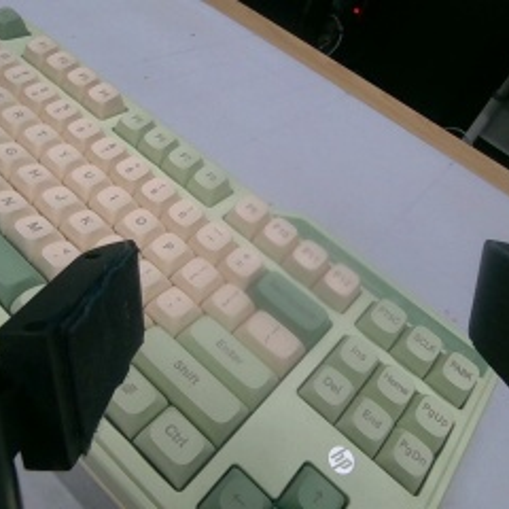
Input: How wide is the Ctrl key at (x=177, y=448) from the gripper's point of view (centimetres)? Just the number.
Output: 2.1
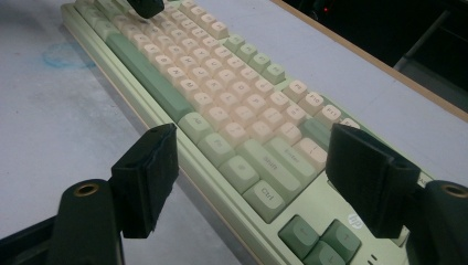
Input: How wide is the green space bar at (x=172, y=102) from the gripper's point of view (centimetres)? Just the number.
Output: 1.6
